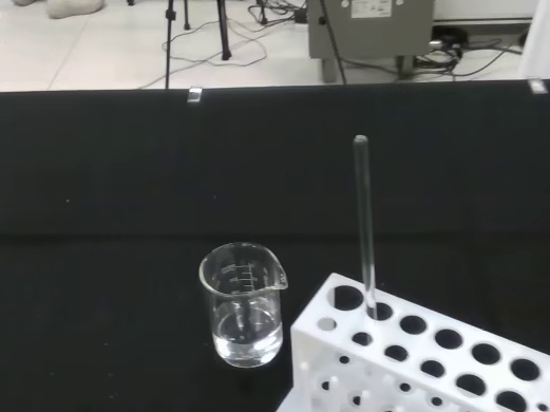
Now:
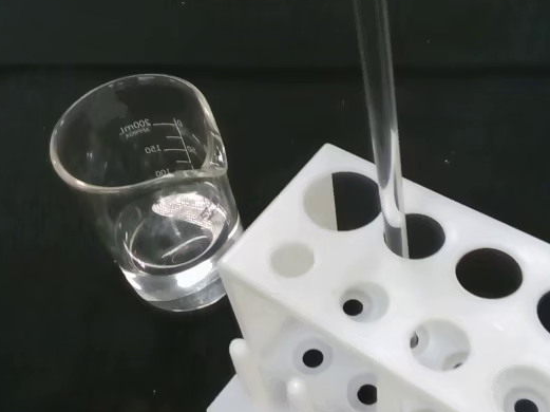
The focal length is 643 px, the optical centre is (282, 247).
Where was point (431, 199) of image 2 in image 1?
[385, 296]
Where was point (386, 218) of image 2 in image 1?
[368, 303]
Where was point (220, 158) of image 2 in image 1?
[283, 280]
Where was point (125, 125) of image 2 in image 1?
[224, 266]
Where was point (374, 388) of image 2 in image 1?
[360, 398]
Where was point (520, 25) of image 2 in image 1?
[415, 210]
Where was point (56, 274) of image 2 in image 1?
[170, 353]
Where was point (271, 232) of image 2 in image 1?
[315, 312]
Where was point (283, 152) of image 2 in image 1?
[292, 281]
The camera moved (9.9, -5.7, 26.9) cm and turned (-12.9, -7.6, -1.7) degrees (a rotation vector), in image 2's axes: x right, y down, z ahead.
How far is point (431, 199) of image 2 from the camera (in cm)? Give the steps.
In image 1: (385, 296)
Lens distortion: small
With the camera's turn undone = (385, 296) rotated by (12.9, 7.6, 1.7) degrees = (477, 154)
Shift in x = 477 - 431 = 46 px
Pixels from centre = 477 - 282 = 195 px
Depth = (focal length * move right - pixels from centre * move ahead) / shift = (643 * 9.9 - 195 * 26.9) / 46 = (6365.7 - 5245.5) / 46 = 1120.2 / 46 = 24.4 cm
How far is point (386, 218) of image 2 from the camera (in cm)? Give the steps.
In image 1: (368, 303)
Lens distortion: small
With the camera's turn undone = (368, 303) rotated by (12.9, 7.6, 1.7) degrees = (458, 161)
Shift in x = 458 - 386 = 72 px
Pixels from centre = 458 - 282 = 176 px
Depth = (focal length * move right - pixels from centre * move ahead) / shift = (643 * 9.9 - 176 * 26.9) / 72 = (6365.7 - 4734.4) / 72 = 1631.3 / 72 = 22.7 cm
